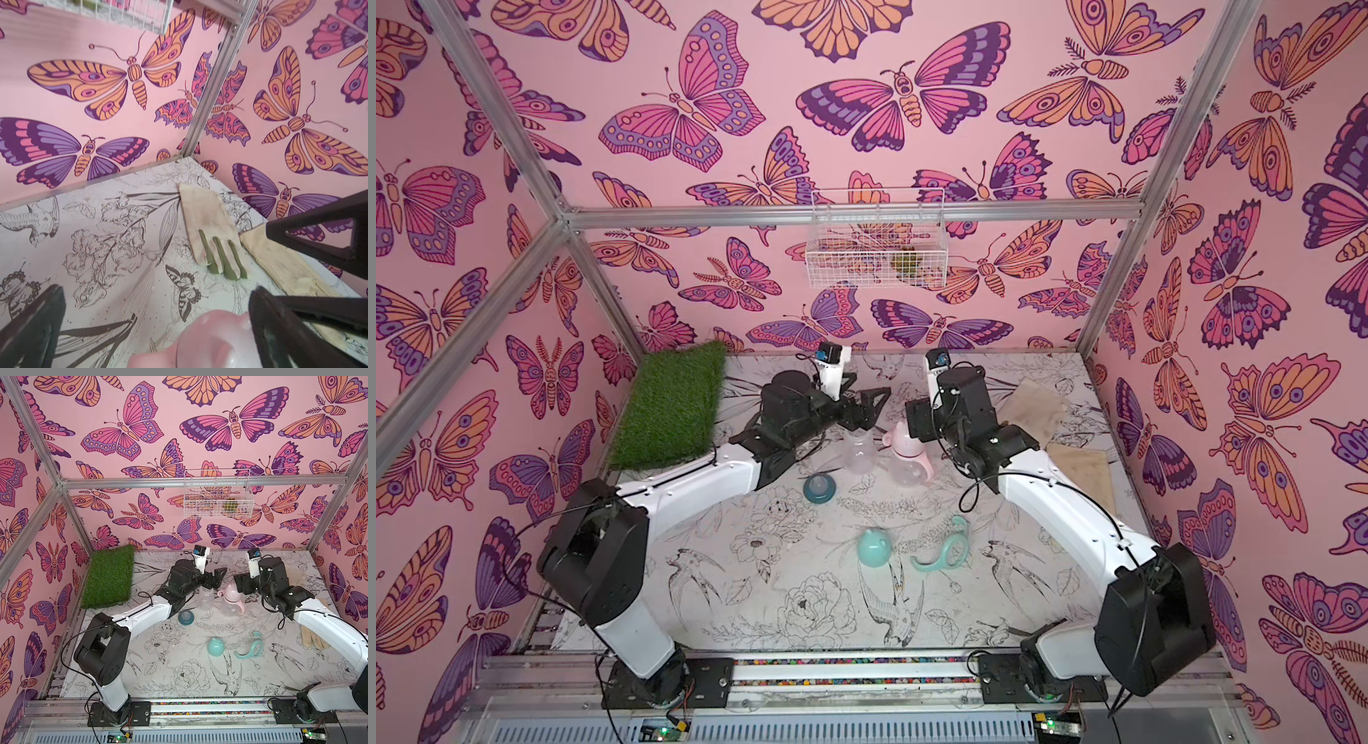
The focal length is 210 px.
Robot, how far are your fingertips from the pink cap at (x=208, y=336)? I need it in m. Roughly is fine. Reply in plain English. The straight-line distance between the gripper tips and the pink cap at (x=208, y=336) is 0.10 metres.
